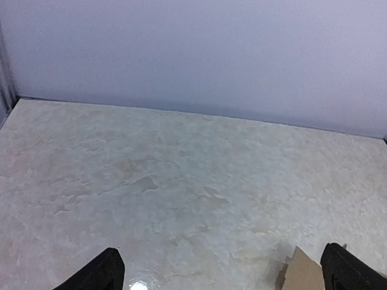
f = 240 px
Question: What is the forward (approach-axis) distance from the jaw tips to the paper box at (303, 285) (cm)? Leave out the unit.
Answer: 12.3

Question: Figure out whether the paper box at (303, 285) lies left or right of the hand.
Answer: right

Question: What's the vertical misalignment between the gripper heading and the paper box at (303, 285), seen in the wrist cam (cm)? Leave out the unit. Use signs: + is down.
Answer: +25.3

